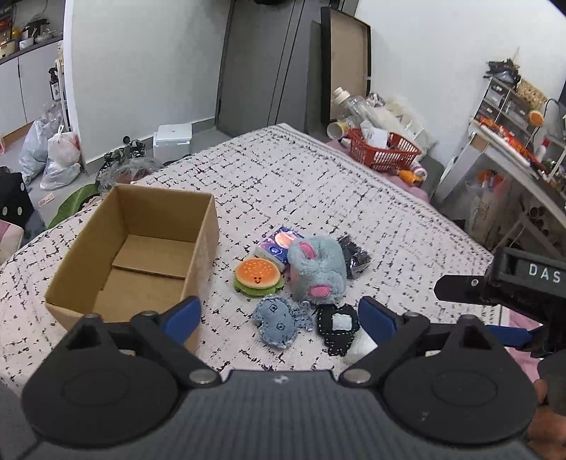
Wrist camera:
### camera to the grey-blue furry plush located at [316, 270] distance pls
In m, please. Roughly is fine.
0.31 m

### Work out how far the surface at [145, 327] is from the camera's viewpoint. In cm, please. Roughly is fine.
8 cm

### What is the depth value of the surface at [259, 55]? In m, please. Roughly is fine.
1.18 m

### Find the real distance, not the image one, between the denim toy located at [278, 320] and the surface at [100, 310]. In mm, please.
228 mm

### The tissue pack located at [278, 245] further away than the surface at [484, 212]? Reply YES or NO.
NO

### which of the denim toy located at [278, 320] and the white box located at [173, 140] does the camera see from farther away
the white box

